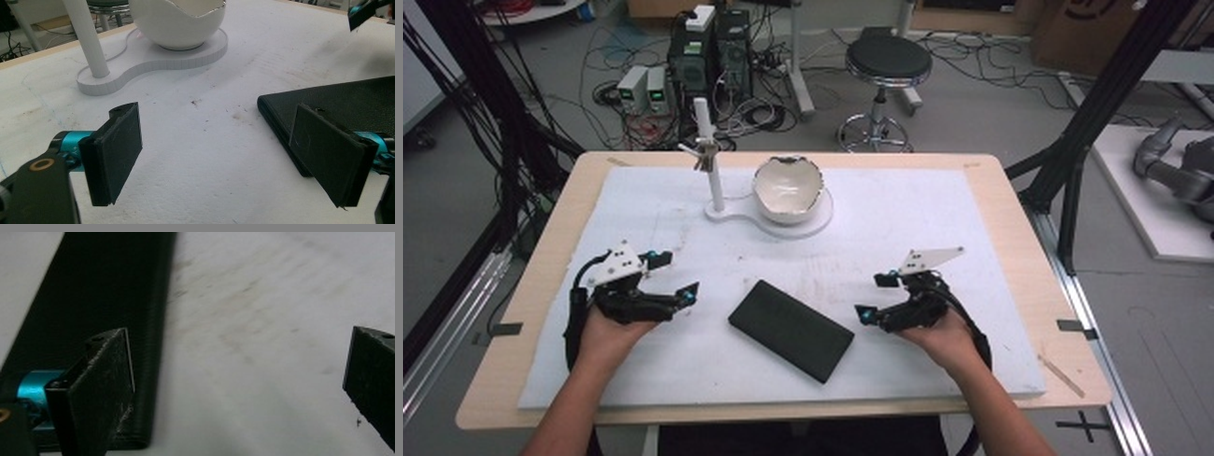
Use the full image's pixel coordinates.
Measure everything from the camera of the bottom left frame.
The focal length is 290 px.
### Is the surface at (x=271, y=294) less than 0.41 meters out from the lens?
yes

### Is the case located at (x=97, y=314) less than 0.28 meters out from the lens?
yes

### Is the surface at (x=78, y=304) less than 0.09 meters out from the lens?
no

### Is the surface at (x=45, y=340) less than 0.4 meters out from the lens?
yes

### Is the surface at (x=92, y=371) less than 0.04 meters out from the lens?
no

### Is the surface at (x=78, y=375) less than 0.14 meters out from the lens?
yes

